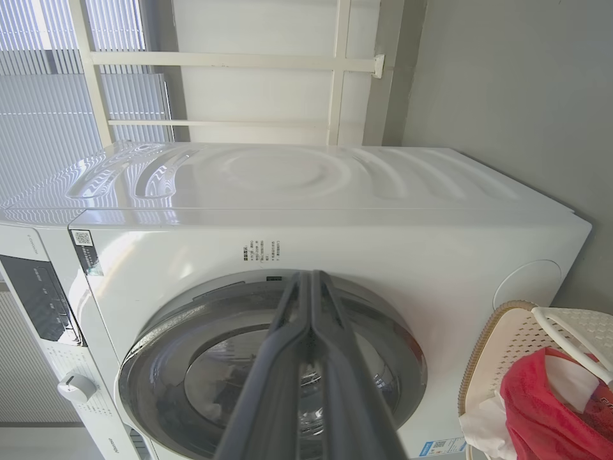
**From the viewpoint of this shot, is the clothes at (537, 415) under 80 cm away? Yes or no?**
Yes.

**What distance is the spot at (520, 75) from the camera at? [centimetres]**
Depth: 56.5 cm.

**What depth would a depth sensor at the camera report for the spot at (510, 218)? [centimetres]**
The camera is 39.4 cm from the spot at (510, 218).

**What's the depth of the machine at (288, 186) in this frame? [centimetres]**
About 44.1 cm.

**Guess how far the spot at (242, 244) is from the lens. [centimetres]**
It's 36.6 cm away.

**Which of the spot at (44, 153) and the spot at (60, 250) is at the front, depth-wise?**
I'd say the spot at (60, 250).

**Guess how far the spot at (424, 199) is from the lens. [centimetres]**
Somewhere near 42.1 cm.

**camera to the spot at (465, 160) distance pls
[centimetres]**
Around 57.8 cm.

